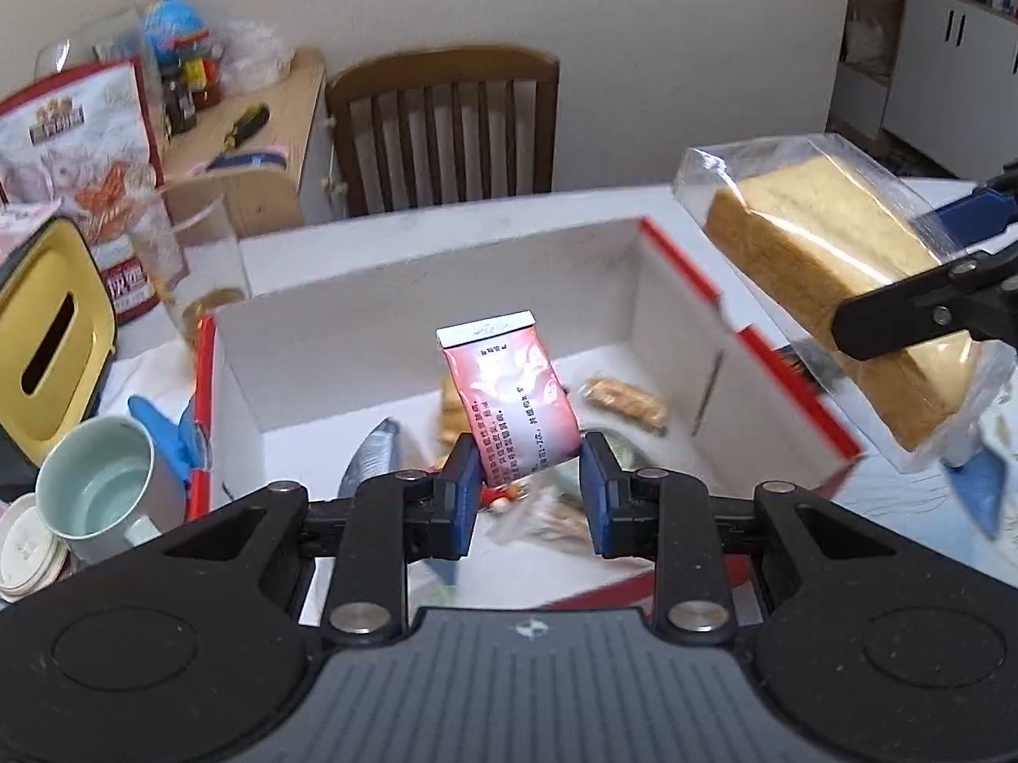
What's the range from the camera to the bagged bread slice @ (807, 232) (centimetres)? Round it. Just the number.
16
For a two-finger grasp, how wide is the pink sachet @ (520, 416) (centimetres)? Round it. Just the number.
3
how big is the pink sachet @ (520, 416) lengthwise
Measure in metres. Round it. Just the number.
0.04
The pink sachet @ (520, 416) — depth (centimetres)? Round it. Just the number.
15
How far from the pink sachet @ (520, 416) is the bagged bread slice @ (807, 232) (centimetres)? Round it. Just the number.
10
